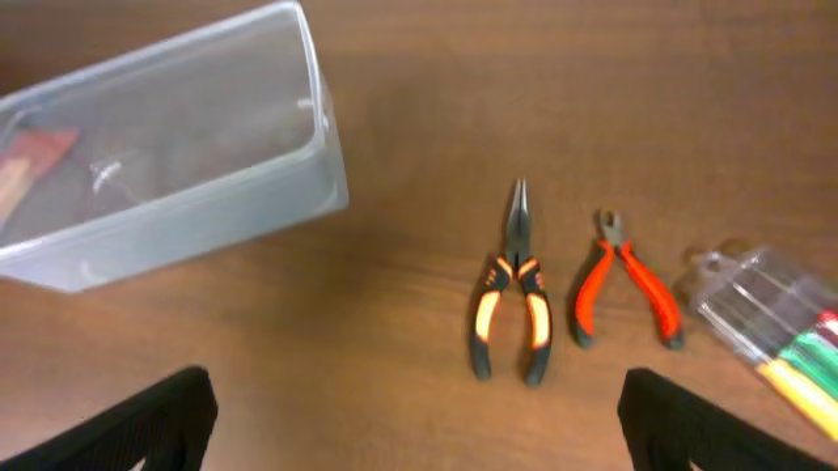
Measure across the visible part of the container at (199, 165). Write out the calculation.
True span: about 20.2 cm
Opposite edges: (124, 57), (188, 256)
Span in the image = sqrt((188 - 124)^2 + (256 - 57)^2) = 209 px
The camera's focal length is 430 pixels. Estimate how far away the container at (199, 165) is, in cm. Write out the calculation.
Depth = focal length * true span / span in the image = 430 * 20.2 / 209 = 41.6 cm
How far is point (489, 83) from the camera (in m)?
0.430
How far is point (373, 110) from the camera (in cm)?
44.3
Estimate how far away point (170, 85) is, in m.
0.433
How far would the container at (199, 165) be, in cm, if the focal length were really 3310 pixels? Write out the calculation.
Depth = focal length * true span / span in the image = 3310 * 20.2 / 209 = 319.9 cm
